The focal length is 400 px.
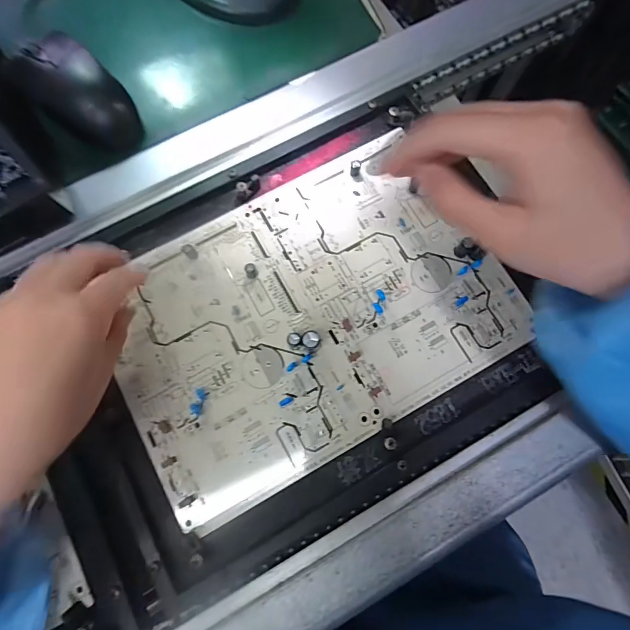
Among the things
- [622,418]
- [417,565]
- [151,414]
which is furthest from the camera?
[151,414]

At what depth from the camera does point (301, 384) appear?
11.16 inches

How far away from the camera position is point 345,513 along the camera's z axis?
0.265m

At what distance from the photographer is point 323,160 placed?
329mm

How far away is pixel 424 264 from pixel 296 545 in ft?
0.710

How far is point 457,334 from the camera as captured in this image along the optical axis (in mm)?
291

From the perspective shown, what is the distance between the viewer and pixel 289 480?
267 millimetres

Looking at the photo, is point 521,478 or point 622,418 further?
point 521,478

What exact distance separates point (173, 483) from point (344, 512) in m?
0.116

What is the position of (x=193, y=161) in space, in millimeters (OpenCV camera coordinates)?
(-99, -125, 326)

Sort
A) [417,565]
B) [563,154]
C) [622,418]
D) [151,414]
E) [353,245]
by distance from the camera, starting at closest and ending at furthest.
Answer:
[563,154] → [622,418] → [417,565] → [151,414] → [353,245]

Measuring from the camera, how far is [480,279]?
0.302m

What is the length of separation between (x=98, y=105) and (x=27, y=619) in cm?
33.2

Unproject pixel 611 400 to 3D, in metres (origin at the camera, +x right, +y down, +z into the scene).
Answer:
(0.142, 0.041, 0.192)

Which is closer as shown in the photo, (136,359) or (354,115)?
(136,359)

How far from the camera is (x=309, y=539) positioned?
26.2cm

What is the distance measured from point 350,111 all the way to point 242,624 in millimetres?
372

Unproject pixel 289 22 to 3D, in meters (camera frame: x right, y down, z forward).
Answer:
(-0.024, -0.268, 0.367)

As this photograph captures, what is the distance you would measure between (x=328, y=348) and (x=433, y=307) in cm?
8.4

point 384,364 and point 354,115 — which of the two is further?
point 354,115

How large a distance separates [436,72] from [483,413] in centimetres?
29.3

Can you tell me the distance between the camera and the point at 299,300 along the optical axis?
0.976 feet

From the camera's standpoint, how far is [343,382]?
28.3 cm
